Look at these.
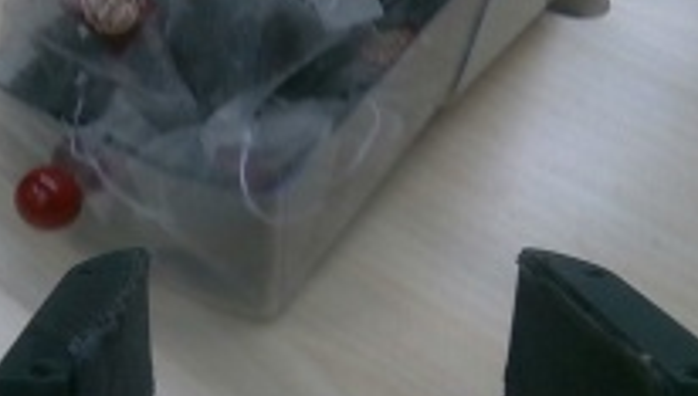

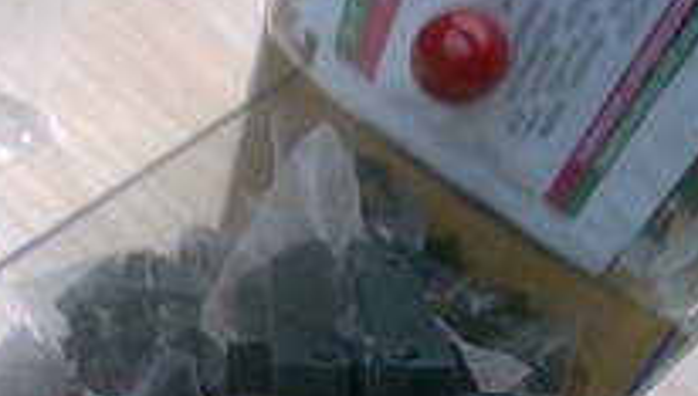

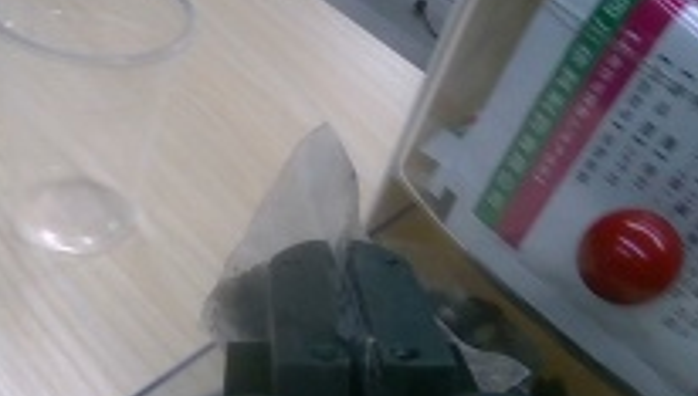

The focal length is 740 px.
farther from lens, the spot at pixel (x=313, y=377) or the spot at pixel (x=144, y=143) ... the spot at pixel (x=144, y=143)
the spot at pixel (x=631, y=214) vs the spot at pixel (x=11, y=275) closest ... the spot at pixel (x=631, y=214)
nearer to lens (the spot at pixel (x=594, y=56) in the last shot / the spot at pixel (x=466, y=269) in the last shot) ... the spot at pixel (x=594, y=56) in the last shot
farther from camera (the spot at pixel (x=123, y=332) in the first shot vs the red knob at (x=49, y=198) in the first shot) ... the red knob at (x=49, y=198) in the first shot
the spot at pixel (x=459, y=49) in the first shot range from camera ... 242mm
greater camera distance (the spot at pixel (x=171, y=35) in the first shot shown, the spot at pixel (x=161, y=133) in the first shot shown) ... the spot at pixel (x=171, y=35) in the first shot shown
